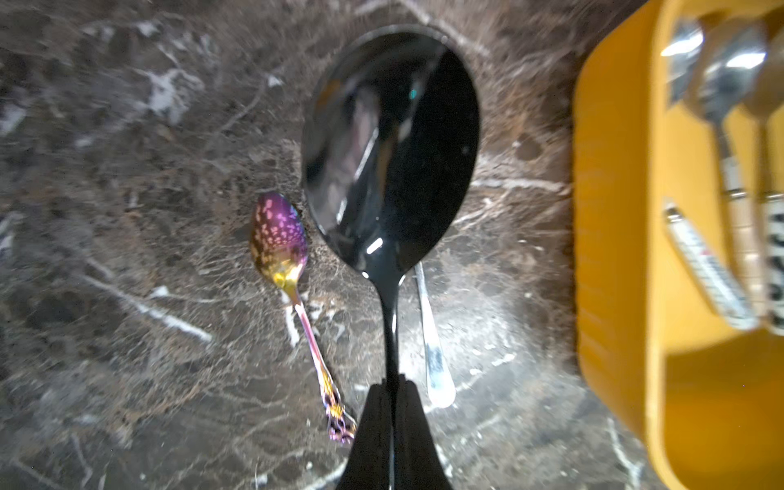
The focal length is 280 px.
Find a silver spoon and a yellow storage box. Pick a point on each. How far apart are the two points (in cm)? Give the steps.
Silver spoon: pixel (432, 360), depth ≈ 18.7 cm
Yellow storage box: pixel (611, 212), depth ≈ 13.8 cm
Offset across the image ≈ 12.1 cm
Depth offset = 18.7 - 13.8 = 4.9 cm
Straight-line distance = √(offset across the image² + depth offset²) = √(12.1² + 4.9²) = 13.1 cm
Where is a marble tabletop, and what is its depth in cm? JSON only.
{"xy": [127, 297], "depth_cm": 17.6}
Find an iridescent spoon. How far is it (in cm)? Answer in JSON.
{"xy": [277, 237], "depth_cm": 16.1}
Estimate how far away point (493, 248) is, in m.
0.18
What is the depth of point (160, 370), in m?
0.18
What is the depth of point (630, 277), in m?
0.13
